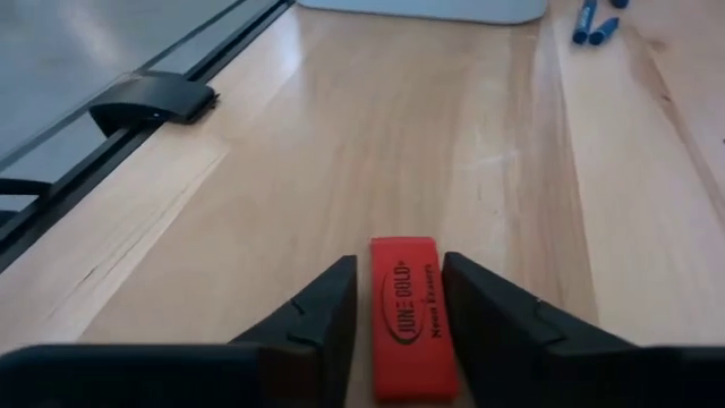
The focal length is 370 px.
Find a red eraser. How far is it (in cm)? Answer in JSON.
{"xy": [414, 356], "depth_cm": 8.4}
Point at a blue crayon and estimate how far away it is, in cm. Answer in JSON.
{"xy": [580, 37], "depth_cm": 21.2}
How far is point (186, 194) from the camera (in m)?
0.143
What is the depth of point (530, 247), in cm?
11.6
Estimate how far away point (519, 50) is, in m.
0.211
